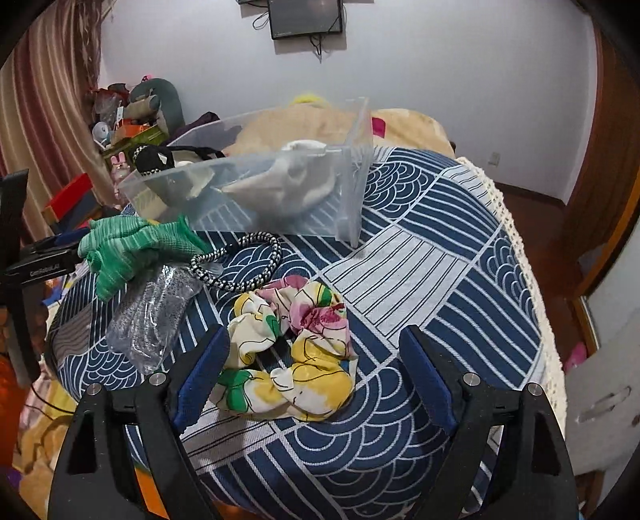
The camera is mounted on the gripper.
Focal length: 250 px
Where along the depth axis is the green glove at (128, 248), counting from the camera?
Depth: 132 mm.
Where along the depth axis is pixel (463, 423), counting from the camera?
Depth: 49 mm.
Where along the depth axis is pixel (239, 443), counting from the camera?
Depth: 96 mm.
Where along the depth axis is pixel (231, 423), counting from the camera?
Depth: 104 mm.
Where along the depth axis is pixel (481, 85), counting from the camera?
Depth: 923 mm.
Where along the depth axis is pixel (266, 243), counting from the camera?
Depth: 197 mm.
